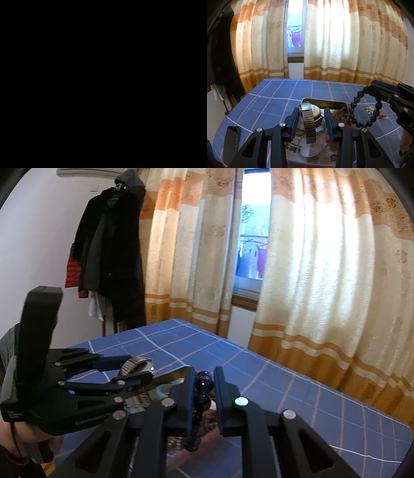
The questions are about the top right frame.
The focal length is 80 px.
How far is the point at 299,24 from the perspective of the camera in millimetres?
699

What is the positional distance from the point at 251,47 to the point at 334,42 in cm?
85.1

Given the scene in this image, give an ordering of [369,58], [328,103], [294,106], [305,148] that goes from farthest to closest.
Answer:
[369,58], [294,106], [328,103], [305,148]

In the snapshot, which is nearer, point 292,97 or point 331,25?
point 292,97

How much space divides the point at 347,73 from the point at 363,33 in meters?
0.514

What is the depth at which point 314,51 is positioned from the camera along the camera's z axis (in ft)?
2.299

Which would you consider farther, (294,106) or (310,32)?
(310,32)

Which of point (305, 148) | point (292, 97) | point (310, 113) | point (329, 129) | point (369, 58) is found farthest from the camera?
point (369, 58)

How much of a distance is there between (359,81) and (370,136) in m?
0.897

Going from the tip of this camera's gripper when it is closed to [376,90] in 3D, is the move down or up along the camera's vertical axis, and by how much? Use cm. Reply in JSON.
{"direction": "up", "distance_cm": 3.2}

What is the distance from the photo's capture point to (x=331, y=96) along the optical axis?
34.6cm

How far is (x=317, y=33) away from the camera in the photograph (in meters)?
0.600

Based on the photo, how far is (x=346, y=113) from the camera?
209 mm

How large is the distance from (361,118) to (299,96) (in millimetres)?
263

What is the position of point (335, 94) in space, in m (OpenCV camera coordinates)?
(0.114, 0.026, 0.361)

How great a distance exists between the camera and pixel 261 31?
0.533 m

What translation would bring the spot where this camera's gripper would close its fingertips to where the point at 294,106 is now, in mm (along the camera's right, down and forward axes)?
(-61, 27, 154)

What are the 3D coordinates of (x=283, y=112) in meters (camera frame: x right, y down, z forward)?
(-0.093, 0.080, 0.254)

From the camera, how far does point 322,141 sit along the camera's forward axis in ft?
0.560

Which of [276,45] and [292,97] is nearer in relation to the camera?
[292,97]

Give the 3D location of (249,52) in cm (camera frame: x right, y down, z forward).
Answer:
(-70.6, -42.0, 62.1)

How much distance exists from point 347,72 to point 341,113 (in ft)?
2.339

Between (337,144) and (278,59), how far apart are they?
0.735m

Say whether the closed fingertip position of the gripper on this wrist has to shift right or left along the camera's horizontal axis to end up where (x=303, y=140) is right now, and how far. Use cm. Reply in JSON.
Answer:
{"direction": "left", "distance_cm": 2.0}

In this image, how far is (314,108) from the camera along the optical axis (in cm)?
12.6

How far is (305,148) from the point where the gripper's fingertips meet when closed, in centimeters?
11.2

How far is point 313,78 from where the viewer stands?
829 millimetres
